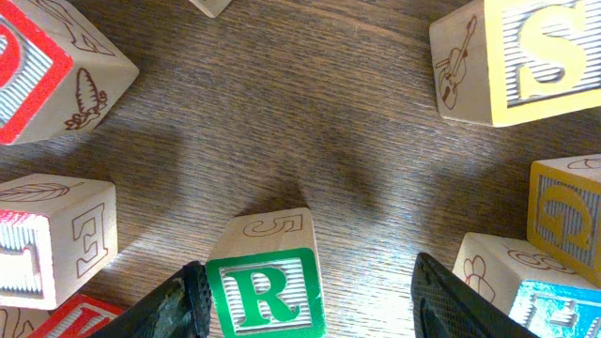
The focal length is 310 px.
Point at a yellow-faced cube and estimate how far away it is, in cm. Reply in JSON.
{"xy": [564, 205], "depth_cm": 9.2}
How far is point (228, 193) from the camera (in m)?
0.110
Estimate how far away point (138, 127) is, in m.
0.105
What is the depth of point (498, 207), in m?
0.109
